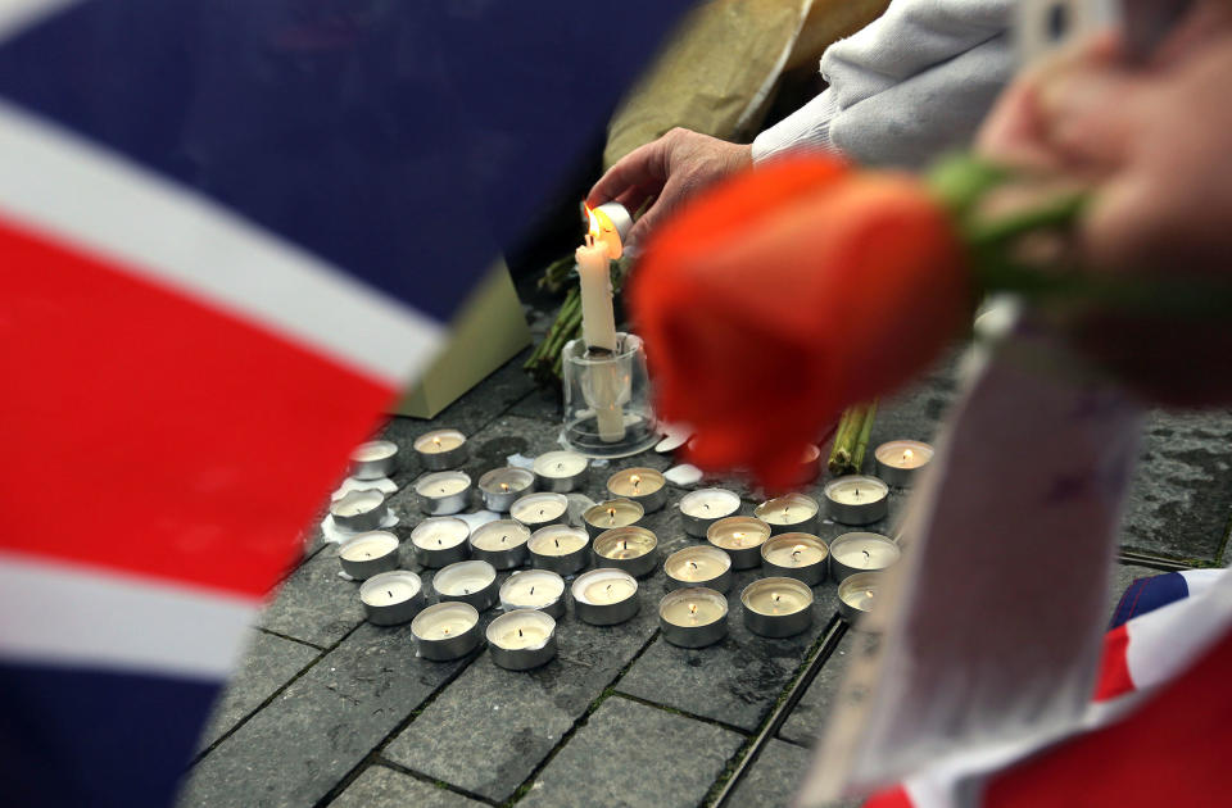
range to the lit candle at (777, 607) (mm) = 907
the spot at (488, 454) distance from lens (mm) = 1141
d(the lit candle at (777, 607), the tealight candle at (522, 639)) (mm) = 134
proximity winner the spot at (162, 344) vs the tealight candle at (522, 639) = spot at (162, 344)
measured depth of the spot at (800, 627) (mm) = 888
